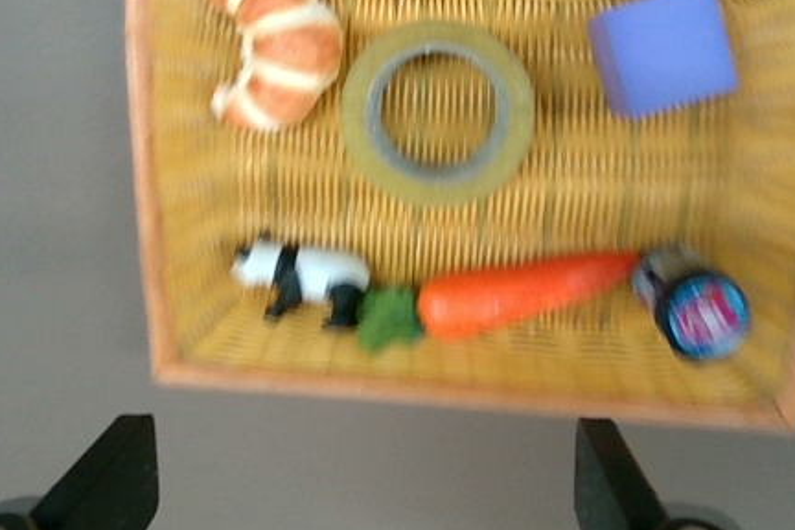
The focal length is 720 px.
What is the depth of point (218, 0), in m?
0.435
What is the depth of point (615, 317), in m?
0.474
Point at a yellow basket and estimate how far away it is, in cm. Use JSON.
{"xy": [733, 173], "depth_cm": 44.7}
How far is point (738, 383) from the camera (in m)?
0.436
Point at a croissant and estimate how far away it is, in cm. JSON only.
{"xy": [291, 35], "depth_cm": 41.3}
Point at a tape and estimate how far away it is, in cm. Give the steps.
Location: (418, 183)
Edges: (341, 113), (534, 113)
Size in the image = 534 − 341 = 193 px
True size ≈ 11.4 cm
Depth = focal length × true size ÷ size in the image = 720 × 11.4 ÷ 193 = 42.5 cm
